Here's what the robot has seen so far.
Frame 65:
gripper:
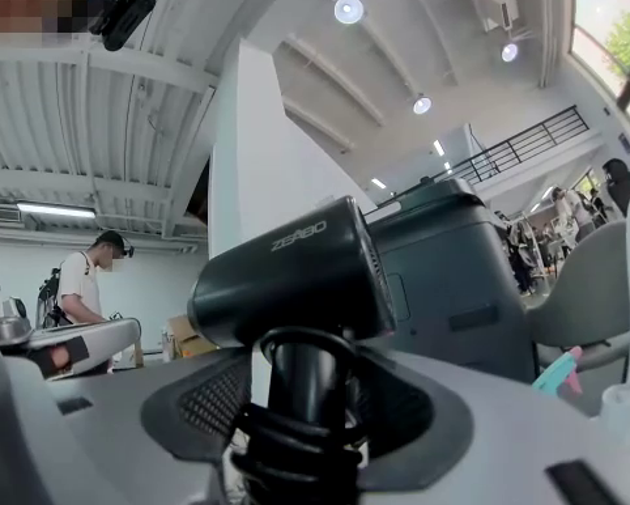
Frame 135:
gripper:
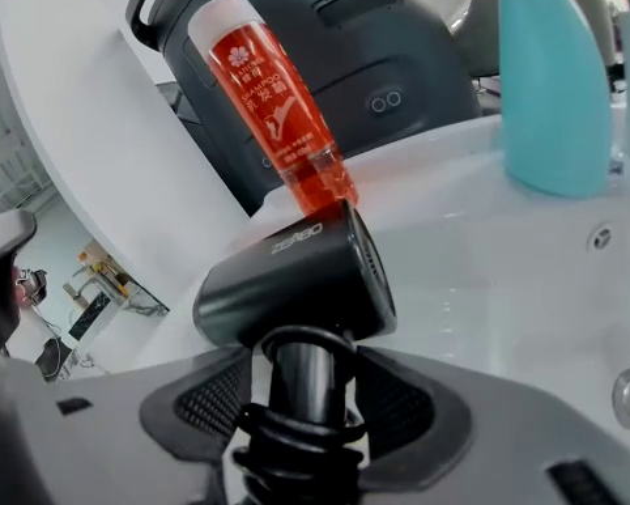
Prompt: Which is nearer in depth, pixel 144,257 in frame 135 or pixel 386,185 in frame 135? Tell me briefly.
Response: Closer: pixel 386,185 in frame 135

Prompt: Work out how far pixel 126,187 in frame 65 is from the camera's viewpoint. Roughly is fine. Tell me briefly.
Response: Estimated at 6 feet.

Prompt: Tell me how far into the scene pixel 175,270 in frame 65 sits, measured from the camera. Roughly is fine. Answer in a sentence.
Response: That's 11 feet.

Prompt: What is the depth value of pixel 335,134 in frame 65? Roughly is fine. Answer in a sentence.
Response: The camera is 17 feet from pixel 335,134 in frame 65.

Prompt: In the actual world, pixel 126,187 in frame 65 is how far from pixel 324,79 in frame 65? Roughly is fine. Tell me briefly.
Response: Estimated: 15 feet.

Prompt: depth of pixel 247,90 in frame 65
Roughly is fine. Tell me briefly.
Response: Somewhere near 2 feet.

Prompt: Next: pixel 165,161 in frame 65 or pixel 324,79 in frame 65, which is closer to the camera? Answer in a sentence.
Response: That's pixel 165,161 in frame 65.

